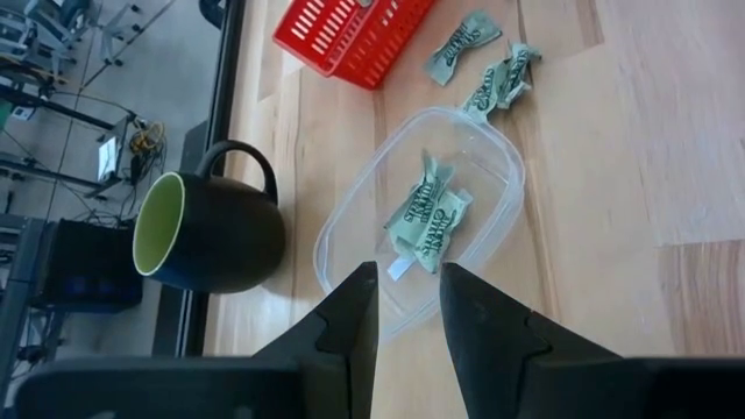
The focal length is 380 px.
In the photo, the mug located at (210,231) is found to the left of the gripper.
Only counting the approach direction, the mug located at (210,231) is forward of the fingertip plane by 16.8 cm.
